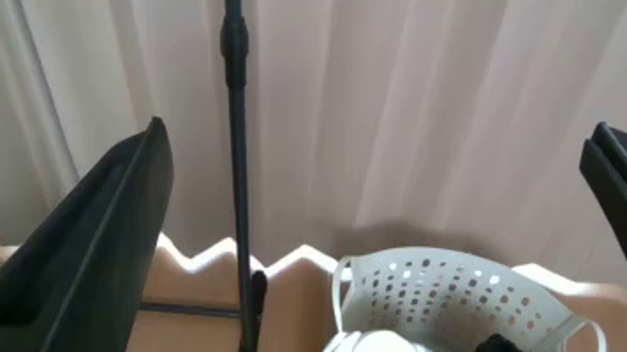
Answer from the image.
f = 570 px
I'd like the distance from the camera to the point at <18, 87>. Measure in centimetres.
108

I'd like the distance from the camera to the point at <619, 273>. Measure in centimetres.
140

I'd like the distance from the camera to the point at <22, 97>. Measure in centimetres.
109

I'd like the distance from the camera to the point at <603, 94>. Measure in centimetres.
99

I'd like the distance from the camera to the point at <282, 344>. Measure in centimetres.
131

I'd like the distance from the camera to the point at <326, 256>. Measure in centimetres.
145

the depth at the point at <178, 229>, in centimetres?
136

